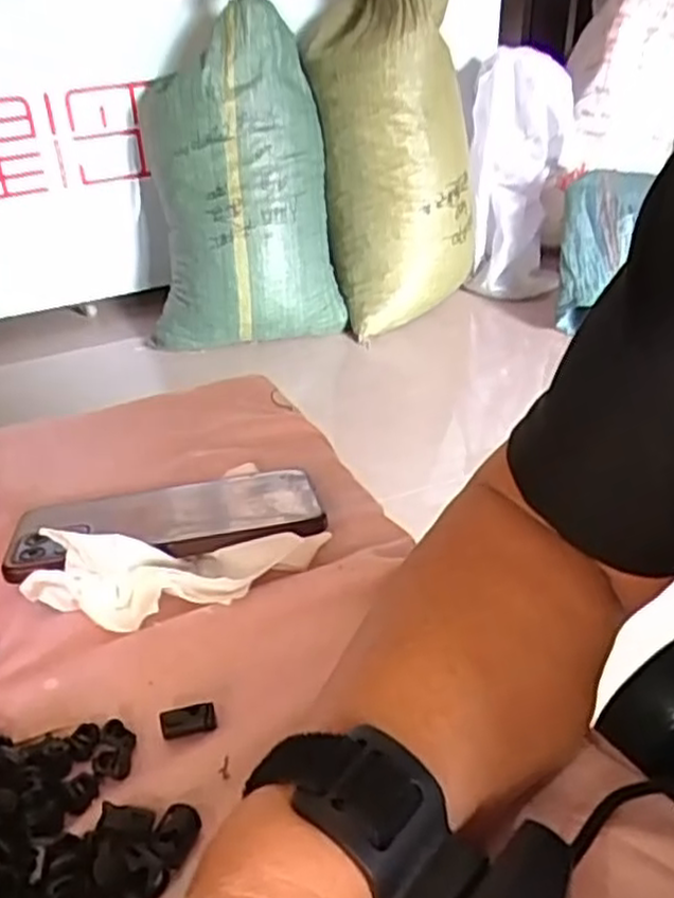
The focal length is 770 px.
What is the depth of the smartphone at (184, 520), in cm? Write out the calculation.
Edges: (5, 554), (320, 502)
Physical size parallel to the image plane ≈ 17.1 cm
Apparent size = √((320 − 5)² + (554 − 502)²) = 319 px
Distance from the camera = focal length × physical size / apparent size = 770 × 17.1 / 319 = 41.3 cm
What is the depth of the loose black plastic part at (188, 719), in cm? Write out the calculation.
Edges: (160, 727), (216, 715)
Physical size parallel to the image plane ≈ 2.4 cm
Apparent size = √((216 − 160)² + (727 − 715)²) = 57 px
Distance from the camera = focal length × physical size / apparent size = 770 × 2.4 / 57 = 32.4 cm
